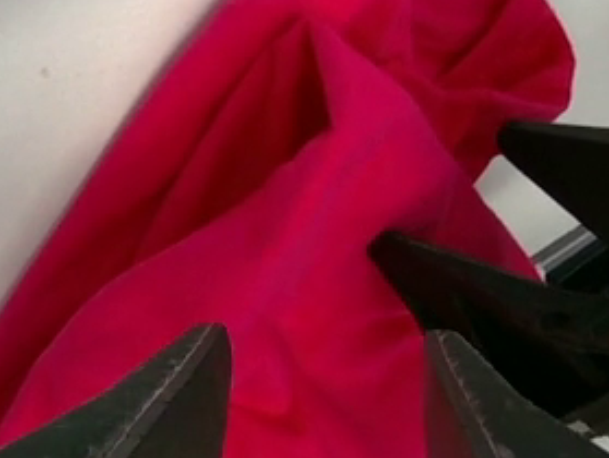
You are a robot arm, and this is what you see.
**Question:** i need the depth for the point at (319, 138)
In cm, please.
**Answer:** I'd estimate 24.3 centimetres.

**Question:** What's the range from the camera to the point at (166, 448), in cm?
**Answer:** About 10.8 centimetres.

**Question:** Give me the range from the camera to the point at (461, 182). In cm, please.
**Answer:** The point at (461, 182) sits about 30.4 centimetres away.

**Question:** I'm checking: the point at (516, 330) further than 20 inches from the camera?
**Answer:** No.

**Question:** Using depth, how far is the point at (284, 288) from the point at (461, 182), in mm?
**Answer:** roughly 86 millimetres

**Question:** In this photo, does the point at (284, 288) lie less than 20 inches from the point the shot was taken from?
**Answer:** Yes.

